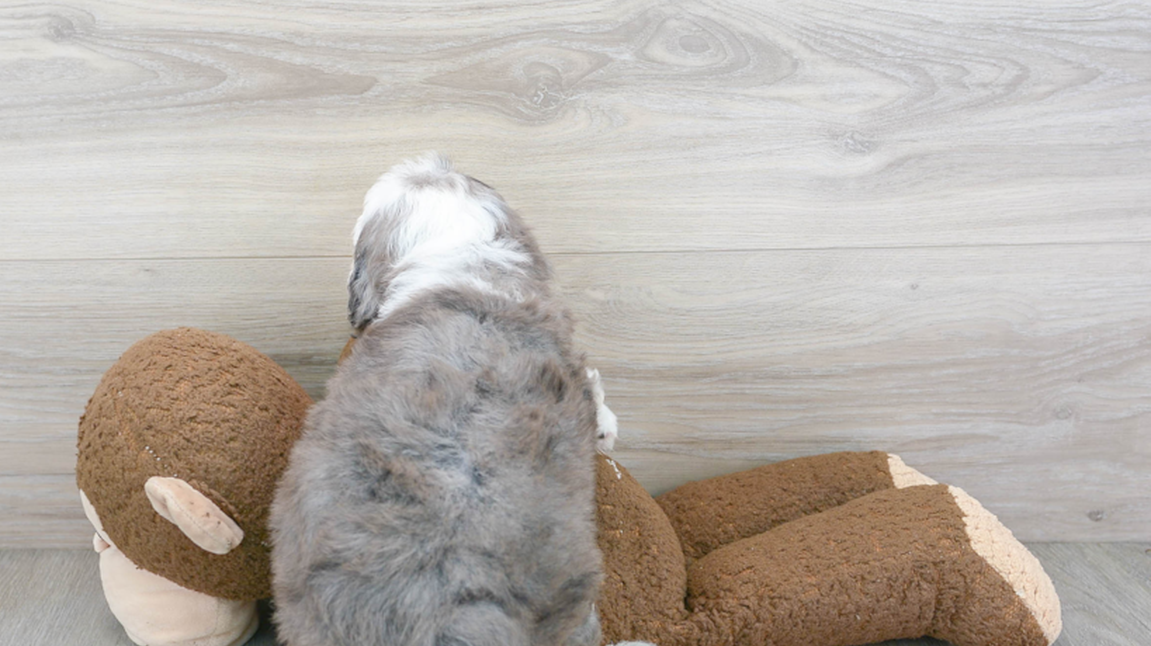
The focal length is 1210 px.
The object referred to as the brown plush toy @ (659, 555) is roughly 56.9 centimetres long.
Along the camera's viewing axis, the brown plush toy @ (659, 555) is 71.6 centimetres out.
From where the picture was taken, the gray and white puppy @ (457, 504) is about 57.6 centimetres away.
